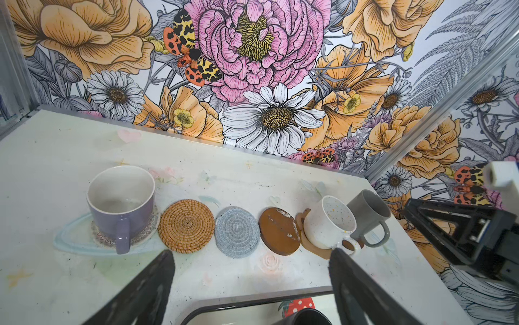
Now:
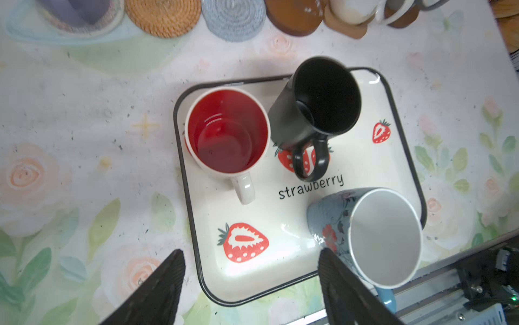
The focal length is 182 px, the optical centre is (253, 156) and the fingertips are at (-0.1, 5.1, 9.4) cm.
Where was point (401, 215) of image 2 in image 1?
out of view
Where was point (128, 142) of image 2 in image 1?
out of view
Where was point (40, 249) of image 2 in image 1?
out of view
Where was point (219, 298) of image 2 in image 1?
out of view
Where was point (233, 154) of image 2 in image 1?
out of view
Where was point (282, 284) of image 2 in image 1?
out of view
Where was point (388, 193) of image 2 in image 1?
out of view
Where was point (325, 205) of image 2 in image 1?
out of view
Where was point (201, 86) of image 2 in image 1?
[203, 310]
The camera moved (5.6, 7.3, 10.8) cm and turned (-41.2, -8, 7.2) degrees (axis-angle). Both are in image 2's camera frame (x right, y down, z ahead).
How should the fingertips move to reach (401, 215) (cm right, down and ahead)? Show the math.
In image 1: out of view, so can't triangulate
Depth ~ 18.6 cm
Right of the camera ~ 15.1 cm
Down from the camera ~ 5.6 cm
From the fingertips = (right, down, depth) - fingertips = (15.1, 5.6, 18.6) - (-0.1, 5.1, 9.4) = (15.2, 0.5, 9.2) cm
Is that point where the fingertips would close? no
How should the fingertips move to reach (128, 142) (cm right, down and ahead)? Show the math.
In image 1: out of view, so can't triangulate
Depth ~ 23.8 cm
Right of the camera = (x - centre x) * depth / focal length = (128 - 253) * 23.8 / 182 = -16.3 cm
Down from the camera = (y - centre y) * depth / focal length = (142 - 156) * 23.8 / 182 = -1.8 cm
From the fingertips = (right, down, depth) - fingertips = (-16.3, -1.8, 23.8) - (-0.1, 5.1, 9.4) = (-16.2, -6.9, 14.4) cm
Is that point where the fingertips would close? no
